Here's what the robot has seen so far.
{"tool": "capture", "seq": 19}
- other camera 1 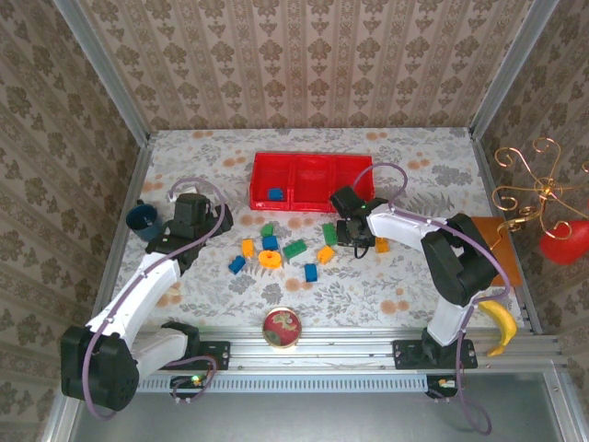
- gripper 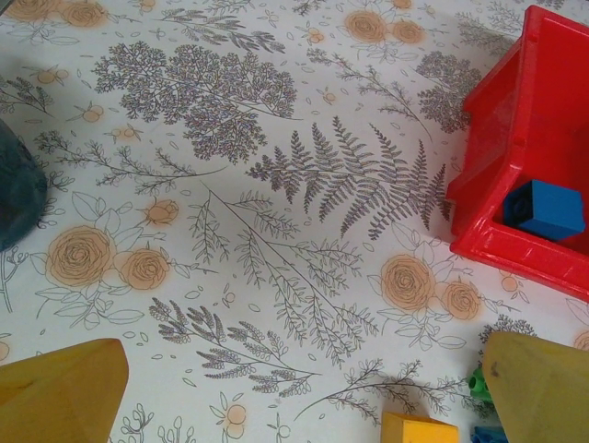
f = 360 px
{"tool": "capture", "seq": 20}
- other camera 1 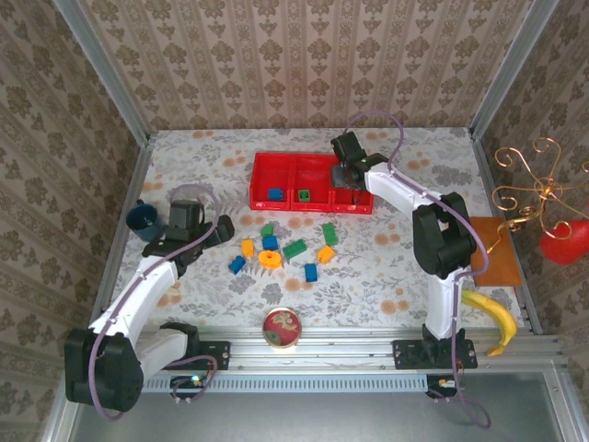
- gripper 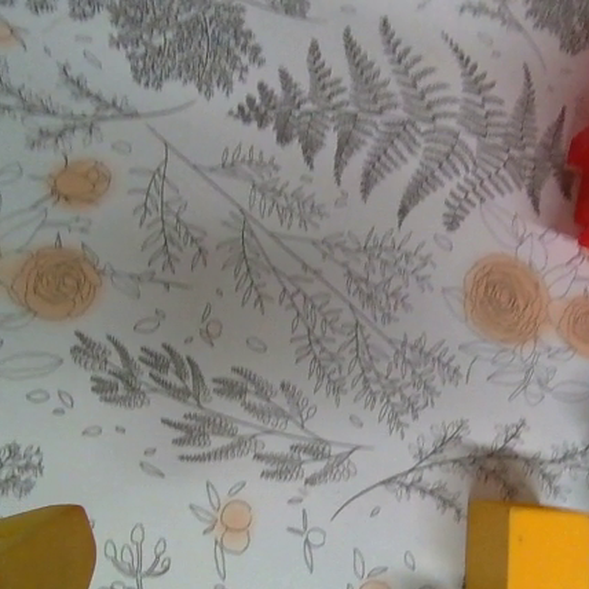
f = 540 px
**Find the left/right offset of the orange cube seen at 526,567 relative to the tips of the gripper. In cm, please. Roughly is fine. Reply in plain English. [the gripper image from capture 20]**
6 centimeters right, more or less.

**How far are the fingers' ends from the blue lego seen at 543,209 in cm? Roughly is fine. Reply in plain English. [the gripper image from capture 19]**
About 23 centimeters straight-line.

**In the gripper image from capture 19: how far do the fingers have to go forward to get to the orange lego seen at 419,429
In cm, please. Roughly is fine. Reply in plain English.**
Roughly 5 centimeters ahead of the tips.

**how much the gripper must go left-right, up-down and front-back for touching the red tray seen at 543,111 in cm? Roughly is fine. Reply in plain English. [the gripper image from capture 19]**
21 centimeters right, 2 centimeters up and 25 centimeters forward, relative to the hand.

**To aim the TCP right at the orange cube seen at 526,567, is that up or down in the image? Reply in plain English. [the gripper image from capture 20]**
In the picture, down.

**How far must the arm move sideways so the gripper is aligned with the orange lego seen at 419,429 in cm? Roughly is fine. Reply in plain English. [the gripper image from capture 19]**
Best guess: 6 centimeters right.

